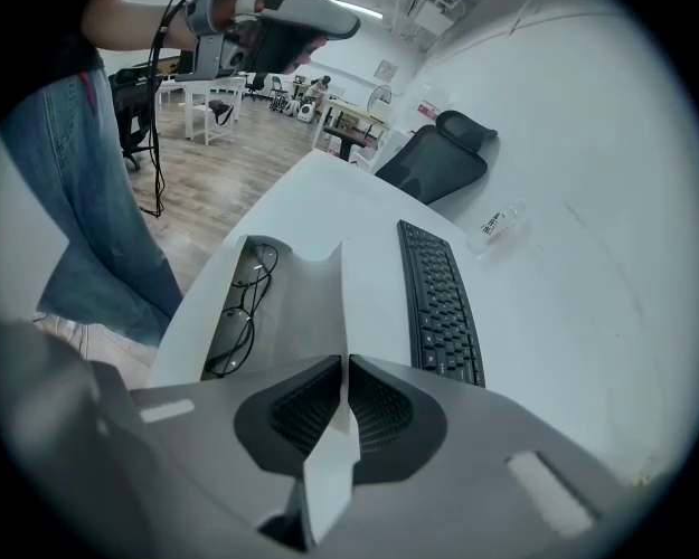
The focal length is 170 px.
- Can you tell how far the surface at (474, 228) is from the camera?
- 0.525 m
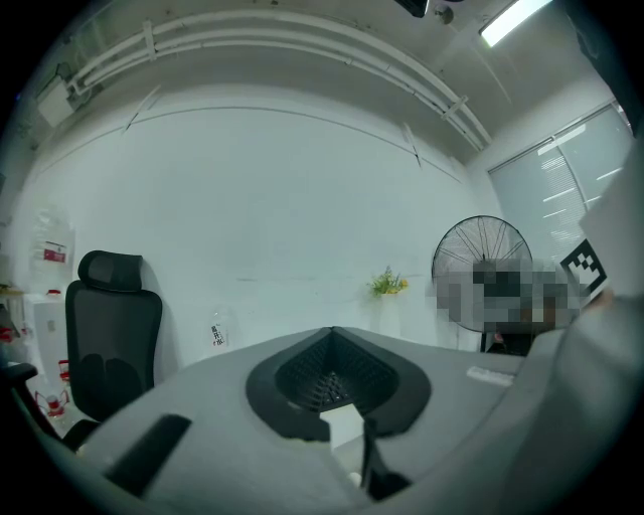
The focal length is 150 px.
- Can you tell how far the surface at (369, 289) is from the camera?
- 0.709 m
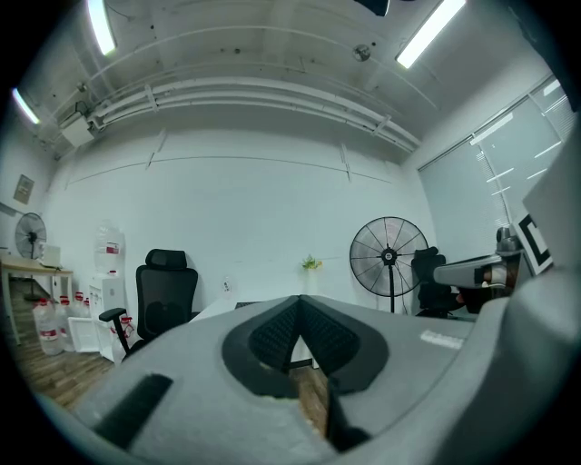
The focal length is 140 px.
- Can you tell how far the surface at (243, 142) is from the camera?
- 1.382 m
